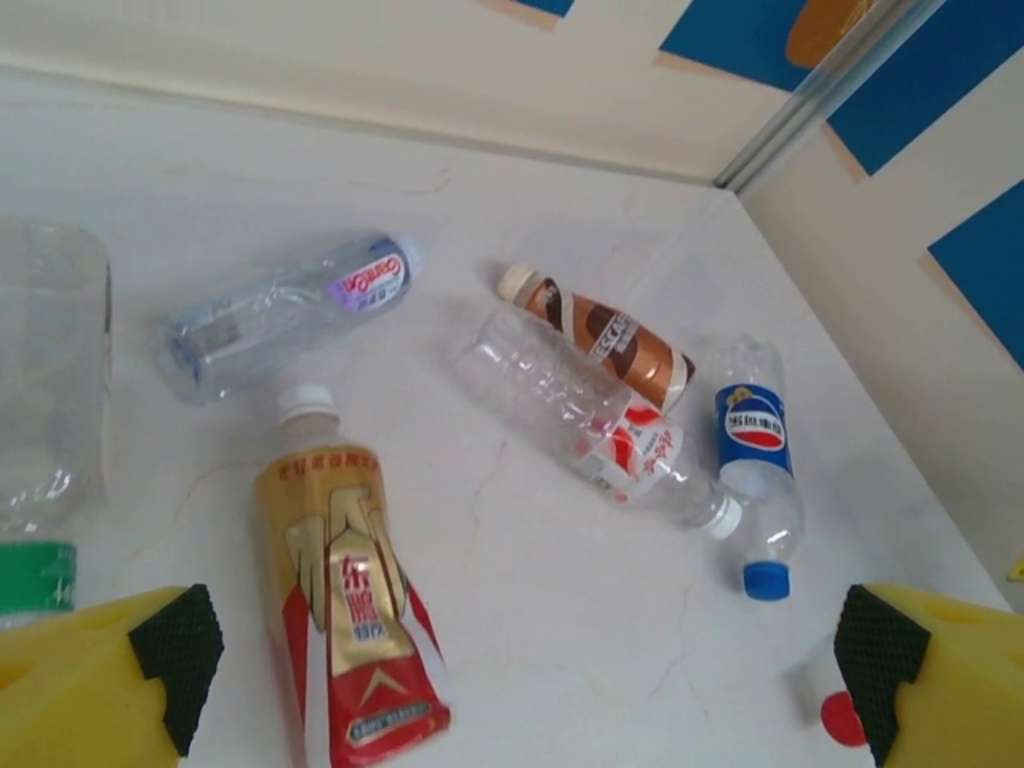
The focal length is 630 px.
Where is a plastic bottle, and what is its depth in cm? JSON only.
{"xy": [215, 348], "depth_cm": 32.0}
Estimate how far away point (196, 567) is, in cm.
30.2
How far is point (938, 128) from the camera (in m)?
0.686
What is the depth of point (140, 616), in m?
0.080
